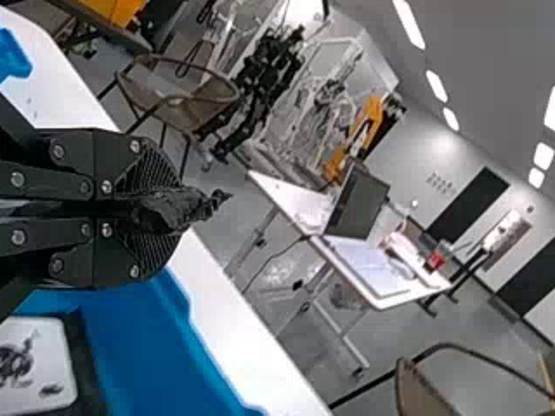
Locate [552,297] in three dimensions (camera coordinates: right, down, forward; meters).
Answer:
(6.022, 1.962, 7.861)

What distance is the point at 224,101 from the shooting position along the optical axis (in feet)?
6.879

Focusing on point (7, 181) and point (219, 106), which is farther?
point (219, 106)

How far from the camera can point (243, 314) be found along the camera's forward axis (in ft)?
1.471

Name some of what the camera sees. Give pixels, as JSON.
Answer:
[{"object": "labelled packet", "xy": [21, 364]}, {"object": "crumpled black packet", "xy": [186, 205]}]

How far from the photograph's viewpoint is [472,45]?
14.906ft

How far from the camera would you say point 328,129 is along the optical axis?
5.223m

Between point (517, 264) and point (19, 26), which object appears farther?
point (517, 264)

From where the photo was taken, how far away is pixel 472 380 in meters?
3.404

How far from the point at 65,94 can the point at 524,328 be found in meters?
9.533

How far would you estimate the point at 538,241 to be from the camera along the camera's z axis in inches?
312.25

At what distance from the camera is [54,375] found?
0.827ft

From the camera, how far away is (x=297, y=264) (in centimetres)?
282.2

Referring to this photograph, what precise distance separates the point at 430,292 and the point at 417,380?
1.127 ft

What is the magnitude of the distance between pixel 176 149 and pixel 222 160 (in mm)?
674

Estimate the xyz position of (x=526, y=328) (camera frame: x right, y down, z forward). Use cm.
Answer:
(542.6, 263.4, 786.3)

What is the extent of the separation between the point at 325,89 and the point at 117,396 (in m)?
4.332

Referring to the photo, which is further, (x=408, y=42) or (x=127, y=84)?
(x=408, y=42)
